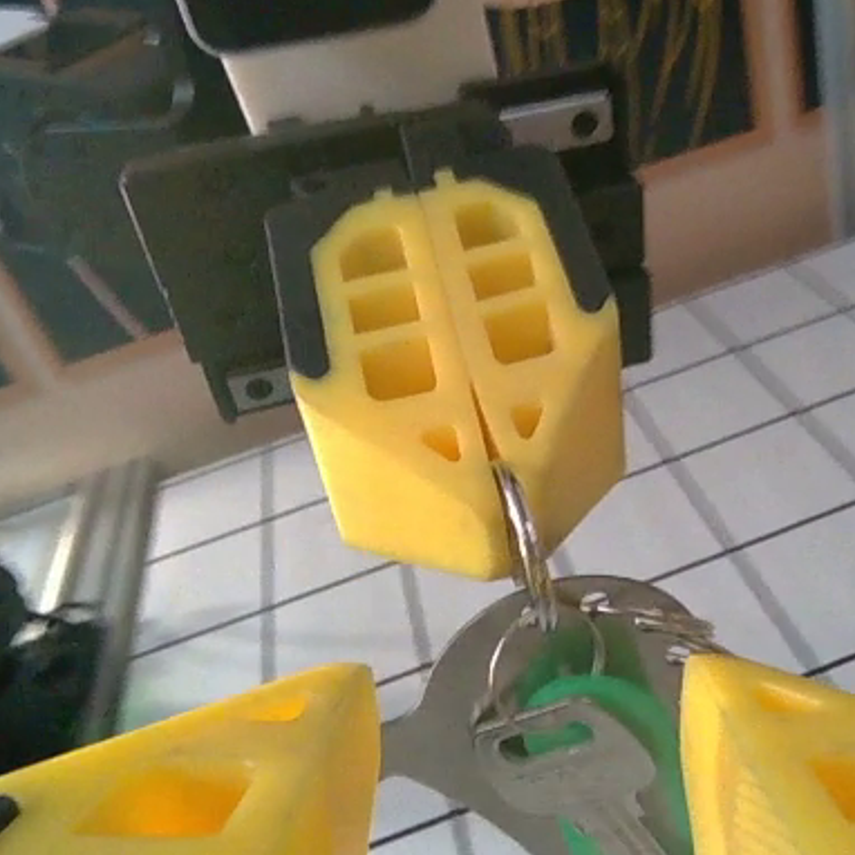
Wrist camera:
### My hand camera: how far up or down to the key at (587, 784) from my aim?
Down: 4 cm

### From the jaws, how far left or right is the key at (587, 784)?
Right: 1 cm

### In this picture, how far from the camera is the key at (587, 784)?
13 cm

